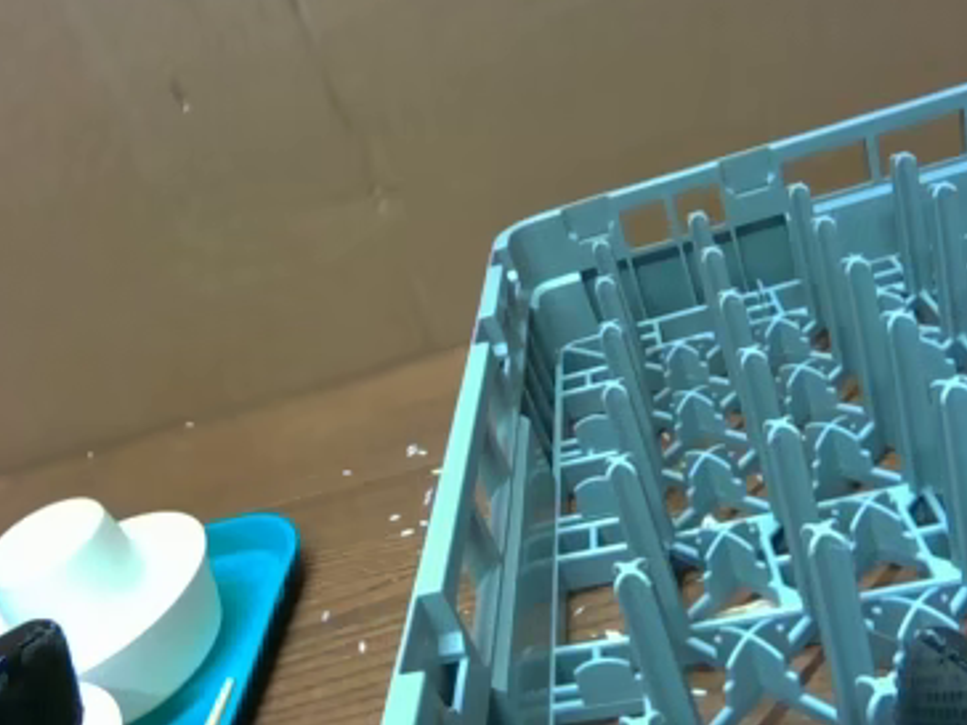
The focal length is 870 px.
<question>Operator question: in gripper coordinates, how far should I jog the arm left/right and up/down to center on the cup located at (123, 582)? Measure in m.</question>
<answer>0.165 meters to the left / 0.185 meters down</answer>
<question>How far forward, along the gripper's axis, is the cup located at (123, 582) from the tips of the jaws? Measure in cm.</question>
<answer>23.9 centimeters</answer>
